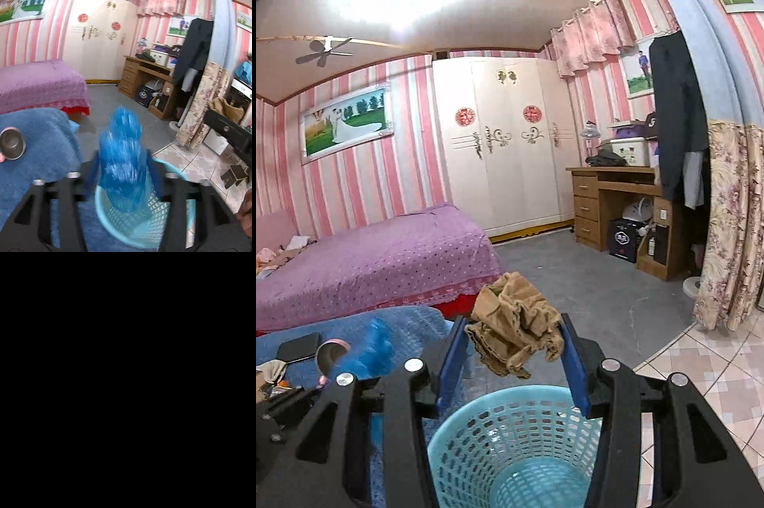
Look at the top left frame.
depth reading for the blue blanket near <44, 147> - 26 cm.
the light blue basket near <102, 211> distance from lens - 18 cm.
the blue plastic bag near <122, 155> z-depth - 11 cm.
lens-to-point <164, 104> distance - 163 cm.
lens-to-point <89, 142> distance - 101 cm.
